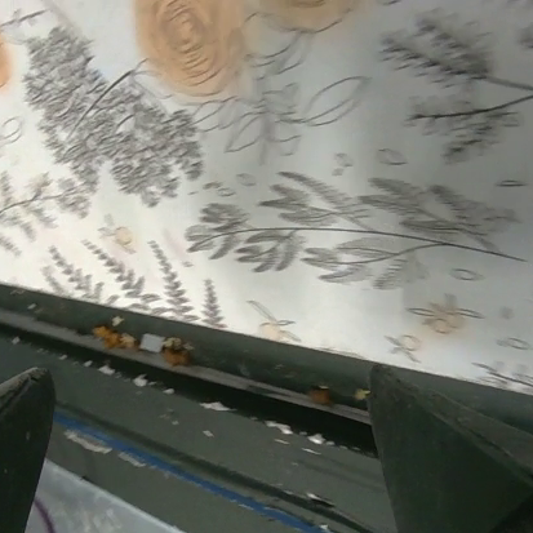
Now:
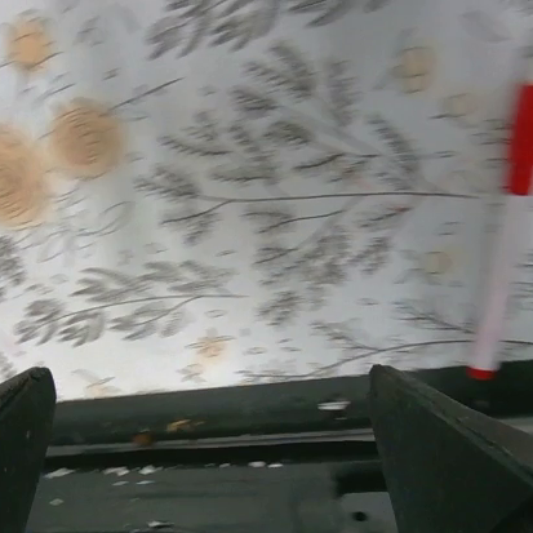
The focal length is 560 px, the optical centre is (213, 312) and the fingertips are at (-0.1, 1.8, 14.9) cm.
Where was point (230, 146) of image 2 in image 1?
out of view
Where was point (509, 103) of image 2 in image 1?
out of view
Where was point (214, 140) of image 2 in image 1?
out of view
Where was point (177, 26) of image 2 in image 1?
out of view
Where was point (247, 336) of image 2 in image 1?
[505, 319]
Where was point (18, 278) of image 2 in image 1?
[195, 169]
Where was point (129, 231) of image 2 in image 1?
[356, 125]
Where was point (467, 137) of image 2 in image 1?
out of view
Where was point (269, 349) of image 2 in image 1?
out of view
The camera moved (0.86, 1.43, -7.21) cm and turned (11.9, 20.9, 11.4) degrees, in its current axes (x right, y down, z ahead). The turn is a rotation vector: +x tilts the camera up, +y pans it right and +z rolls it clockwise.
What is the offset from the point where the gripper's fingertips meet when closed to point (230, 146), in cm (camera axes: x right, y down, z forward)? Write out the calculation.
Same point in image 1: out of view, so can't triangulate
Estimated depth: about 20.2 cm
Right of the camera = (x - centre x) * depth / focal length = (230 - 213) * 20.2 / 560 = 0.6 cm
Down from the camera = (y - centre y) * depth / focal length = (146 - 312) * 20.2 / 560 = -6.0 cm
Offset = (right, down, depth) - fingertips = (0.6, -6.0, 20.2) - (-0.1, 1.8, 14.9) = (0.7, -7.8, 5.3) cm
Between the fingers? no
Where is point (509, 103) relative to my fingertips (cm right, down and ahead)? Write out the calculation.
Same point in image 1: out of view, so can't triangulate
Estimated depth: about 17.6 cm
Right of the camera = (x - centre x) * depth / focal length = (509 - 213) * 17.6 / 560 = 9.3 cm
Down from the camera = (y - centre y) * depth / focal length = (103 - 312) * 17.6 / 560 = -6.6 cm
Offset = (right, down, depth) - fingertips = (9.3, -6.6, 17.6) - (-0.1, 1.8, 14.9) = (9.4, -8.4, 2.7) cm
Between the fingers? no
